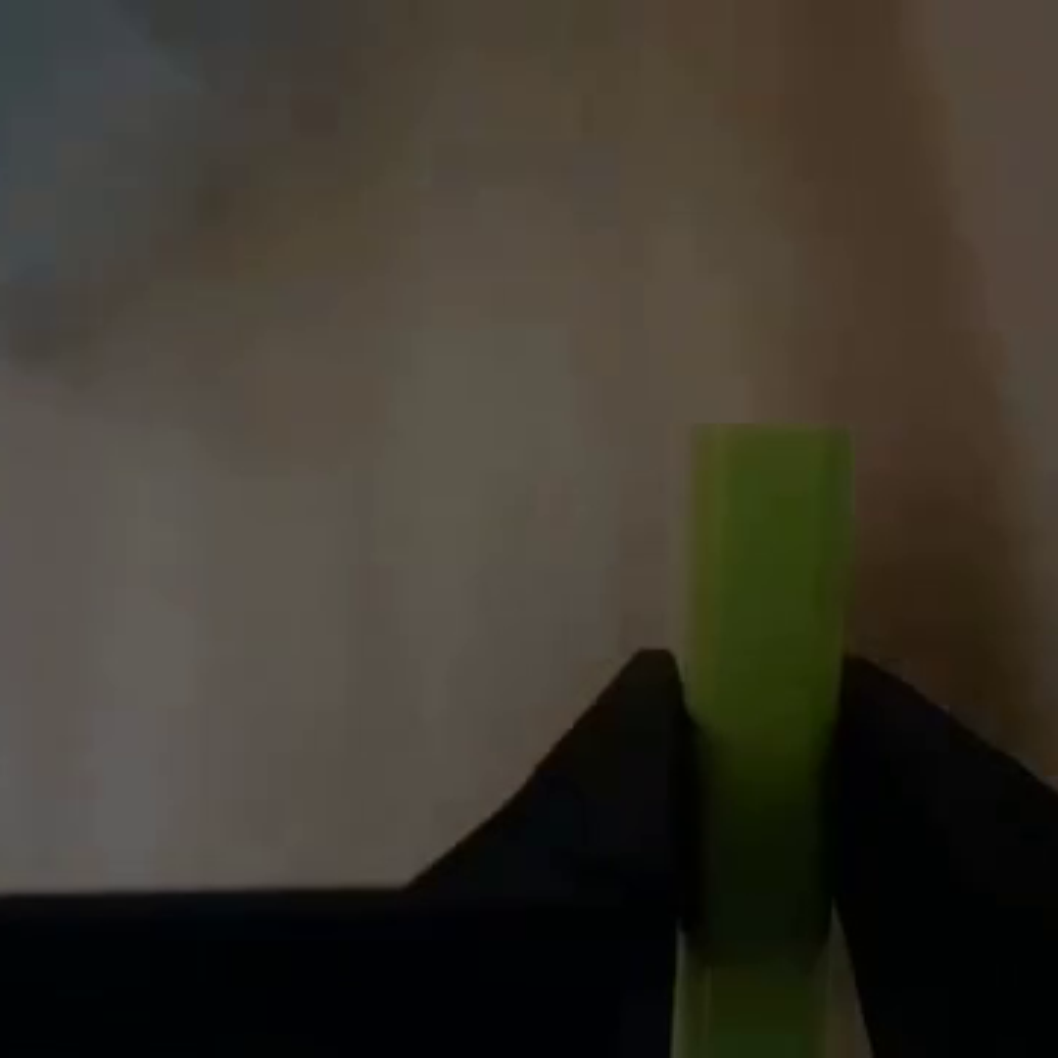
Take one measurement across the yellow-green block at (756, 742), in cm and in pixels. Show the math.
Physical span ≈ 1.2 cm
Endpoints: (699, 739), (831, 747)
Span in the image = √((831 - 699)² + (747 - 739)²) = 132 px
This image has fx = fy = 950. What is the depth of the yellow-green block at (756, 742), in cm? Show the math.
Depth = focal length × physical span / span in the image = 950 × 1.2 / 132 = 8.6 cm
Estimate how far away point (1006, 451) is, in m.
0.120
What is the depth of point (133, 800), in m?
0.147
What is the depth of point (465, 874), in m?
0.060
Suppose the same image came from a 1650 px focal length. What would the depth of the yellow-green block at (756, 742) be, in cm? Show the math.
Depth = focal length × physical span / span in the image = 1650 × 1.2 / 132 = 15.0 cm
